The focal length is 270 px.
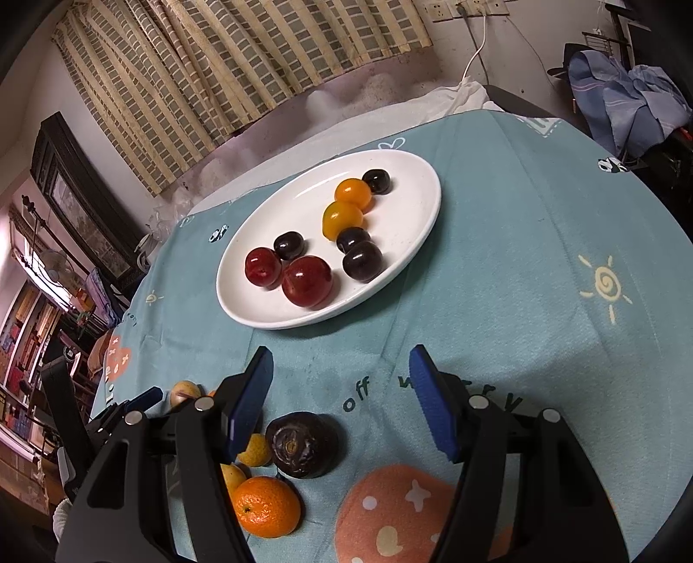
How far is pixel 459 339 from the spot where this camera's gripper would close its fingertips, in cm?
7.3

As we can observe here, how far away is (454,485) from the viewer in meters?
0.097

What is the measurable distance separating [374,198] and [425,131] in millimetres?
144

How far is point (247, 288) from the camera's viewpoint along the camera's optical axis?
277 millimetres

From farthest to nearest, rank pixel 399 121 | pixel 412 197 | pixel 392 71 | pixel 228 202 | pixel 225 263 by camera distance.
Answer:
pixel 392 71
pixel 228 202
pixel 399 121
pixel 225 263
pixel 412 197

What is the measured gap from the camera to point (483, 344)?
13.8cm

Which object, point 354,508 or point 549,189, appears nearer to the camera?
point 354,508

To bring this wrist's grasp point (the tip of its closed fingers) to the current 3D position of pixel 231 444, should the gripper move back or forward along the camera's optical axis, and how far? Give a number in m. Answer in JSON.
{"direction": "back", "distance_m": 0.064}

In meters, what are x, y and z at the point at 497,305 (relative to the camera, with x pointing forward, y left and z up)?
(0.145, -0.096, -0.014)

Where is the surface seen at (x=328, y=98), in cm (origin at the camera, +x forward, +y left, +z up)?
(84.9, 5.5, 71.4)

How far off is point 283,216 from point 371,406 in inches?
10.72

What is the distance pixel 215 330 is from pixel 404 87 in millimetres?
1020

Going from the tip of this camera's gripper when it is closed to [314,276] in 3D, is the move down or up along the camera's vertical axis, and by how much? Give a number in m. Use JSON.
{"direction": "up", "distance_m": 0.041}

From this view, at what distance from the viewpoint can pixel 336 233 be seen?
9.52 inches

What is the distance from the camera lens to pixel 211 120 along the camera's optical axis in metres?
0.777

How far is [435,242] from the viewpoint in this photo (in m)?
0.206

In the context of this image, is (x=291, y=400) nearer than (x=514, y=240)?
No

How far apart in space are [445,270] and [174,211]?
53.43 inches

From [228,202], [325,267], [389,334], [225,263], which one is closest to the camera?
[389,334]

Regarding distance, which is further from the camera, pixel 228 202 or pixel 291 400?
pixel 228 202

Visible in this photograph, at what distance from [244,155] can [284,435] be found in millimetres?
1197

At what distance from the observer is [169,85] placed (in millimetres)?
649

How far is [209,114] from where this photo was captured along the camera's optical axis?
74.0 cm

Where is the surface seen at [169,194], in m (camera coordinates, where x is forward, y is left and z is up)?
(1.175, 0.949, 0.485)

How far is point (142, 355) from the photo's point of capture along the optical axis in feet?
0.991

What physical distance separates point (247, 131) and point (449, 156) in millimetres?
1012

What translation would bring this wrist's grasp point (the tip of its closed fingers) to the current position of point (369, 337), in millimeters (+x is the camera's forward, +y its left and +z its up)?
(53, -17, -1)
